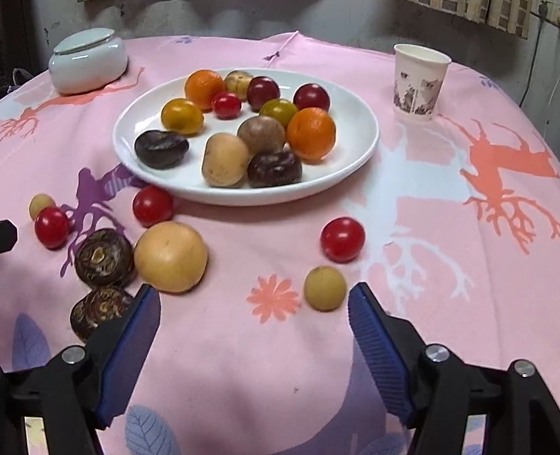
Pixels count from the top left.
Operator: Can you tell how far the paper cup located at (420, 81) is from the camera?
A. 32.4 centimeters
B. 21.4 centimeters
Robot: A.
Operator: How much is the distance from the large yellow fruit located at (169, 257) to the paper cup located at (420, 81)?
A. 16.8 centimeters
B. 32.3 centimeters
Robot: B.
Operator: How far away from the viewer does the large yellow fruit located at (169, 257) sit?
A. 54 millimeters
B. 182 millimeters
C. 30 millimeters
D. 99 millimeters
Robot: B.
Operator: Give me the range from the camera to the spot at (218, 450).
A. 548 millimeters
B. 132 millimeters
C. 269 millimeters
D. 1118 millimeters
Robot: B.
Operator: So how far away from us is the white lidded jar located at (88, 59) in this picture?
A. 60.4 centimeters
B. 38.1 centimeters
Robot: B.
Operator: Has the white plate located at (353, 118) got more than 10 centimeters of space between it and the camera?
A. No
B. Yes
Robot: B.
